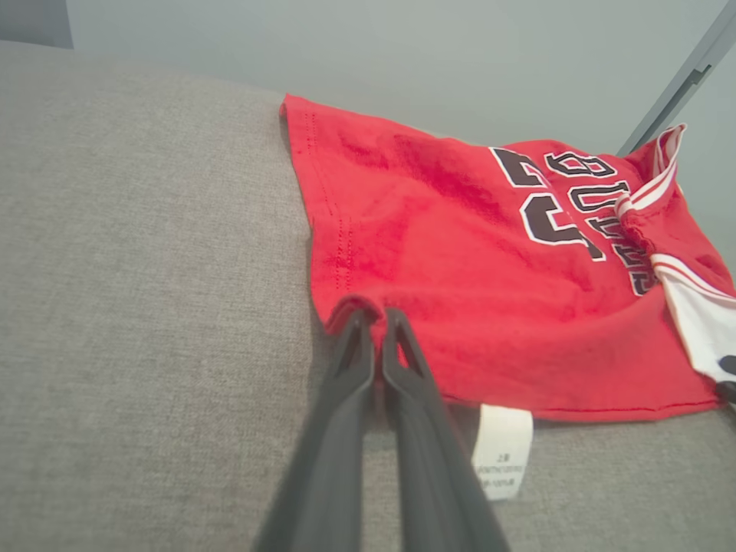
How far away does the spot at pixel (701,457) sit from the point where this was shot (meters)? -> 0.167 meters, roughly.
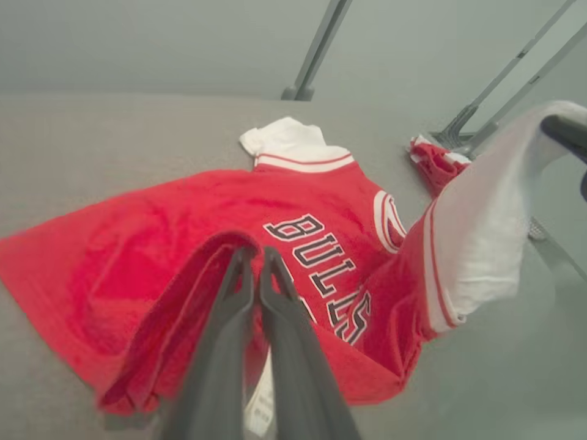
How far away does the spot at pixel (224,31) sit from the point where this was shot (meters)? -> 0.593 meters, roughly.
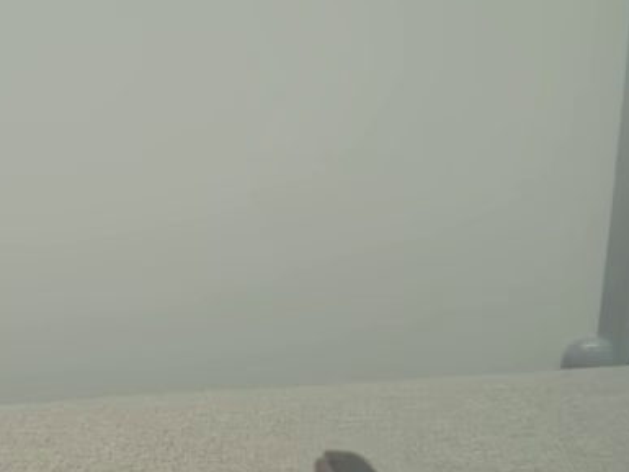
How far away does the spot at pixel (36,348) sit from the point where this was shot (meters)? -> 0.692 meters, roughly.
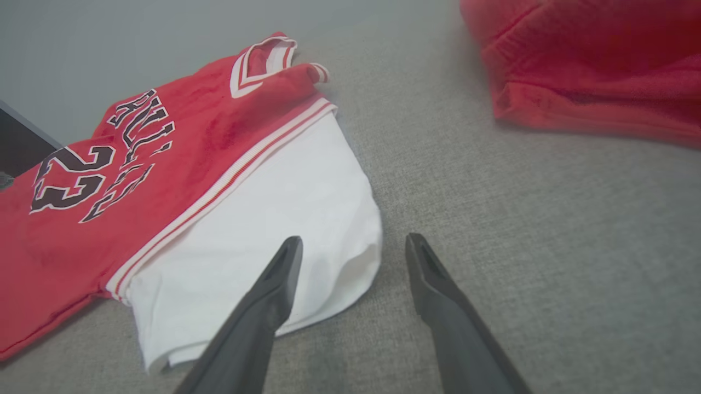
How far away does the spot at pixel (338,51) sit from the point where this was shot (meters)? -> 0.247 meters, roughly.
